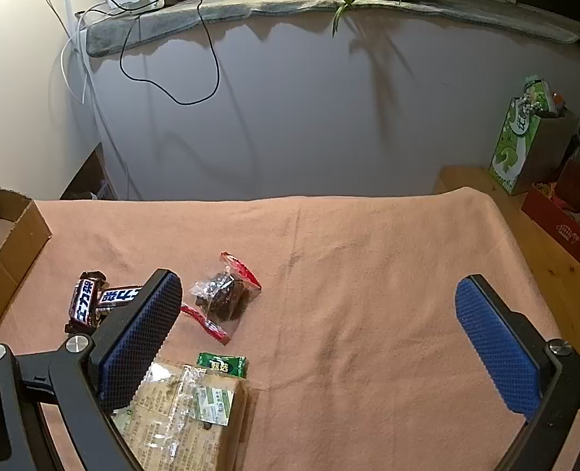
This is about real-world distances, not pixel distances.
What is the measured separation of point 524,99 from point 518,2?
822 millimetres

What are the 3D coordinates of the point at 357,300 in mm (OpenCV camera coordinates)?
(61, 61, 300)

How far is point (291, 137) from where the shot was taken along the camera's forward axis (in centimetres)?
81.8

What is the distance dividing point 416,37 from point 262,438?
79.1 cm

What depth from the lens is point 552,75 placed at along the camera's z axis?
647 millimetres

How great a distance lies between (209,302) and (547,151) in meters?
0.915

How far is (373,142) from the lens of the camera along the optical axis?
2.714 ft

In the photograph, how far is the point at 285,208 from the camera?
398 millimetres

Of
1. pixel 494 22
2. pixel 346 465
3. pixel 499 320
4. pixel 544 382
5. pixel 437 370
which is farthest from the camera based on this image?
pixel 494 22

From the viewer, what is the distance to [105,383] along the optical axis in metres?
0.065

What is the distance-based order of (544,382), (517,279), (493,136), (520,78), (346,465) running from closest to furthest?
(544,382), (346,465), (517,279), (520,78), (493,136)

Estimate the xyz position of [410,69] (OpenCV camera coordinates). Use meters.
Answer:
(0.285, -0.390, 0.682)

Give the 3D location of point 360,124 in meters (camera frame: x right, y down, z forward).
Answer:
(0.176, -0.277, 0.791)

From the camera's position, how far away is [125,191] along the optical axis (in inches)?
36.70

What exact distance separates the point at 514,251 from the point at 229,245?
317 millimetres

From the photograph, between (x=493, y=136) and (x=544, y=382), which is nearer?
(x=544, y=382)

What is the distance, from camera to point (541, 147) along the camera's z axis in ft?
2.214

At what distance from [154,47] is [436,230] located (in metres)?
0.707

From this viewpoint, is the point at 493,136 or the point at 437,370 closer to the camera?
the point at 437,370

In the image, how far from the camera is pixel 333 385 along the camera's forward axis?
0.244m

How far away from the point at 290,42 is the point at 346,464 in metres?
0.741

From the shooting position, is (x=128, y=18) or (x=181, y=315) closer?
(x=181, y=315)

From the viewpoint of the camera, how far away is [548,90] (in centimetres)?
59.9
